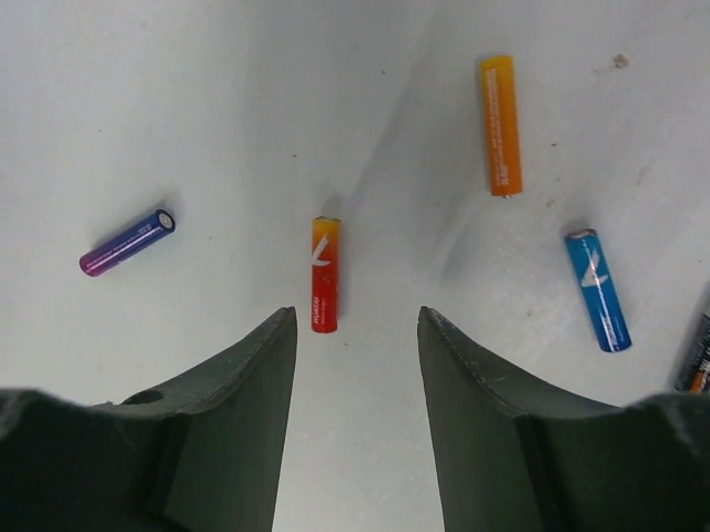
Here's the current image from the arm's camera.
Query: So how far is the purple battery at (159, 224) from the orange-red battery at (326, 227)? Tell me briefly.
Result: About 66 millimeters.
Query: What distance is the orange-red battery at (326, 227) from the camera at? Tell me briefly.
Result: The orange-red battery at (326, 227) sits about 156 millimeters away.
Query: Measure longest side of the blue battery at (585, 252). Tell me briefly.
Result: About 43 millimeters.
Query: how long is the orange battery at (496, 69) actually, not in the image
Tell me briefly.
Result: Around 43 millimeters, longest side.
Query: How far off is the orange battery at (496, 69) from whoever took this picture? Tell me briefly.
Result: Estimated at 132 millimeters.
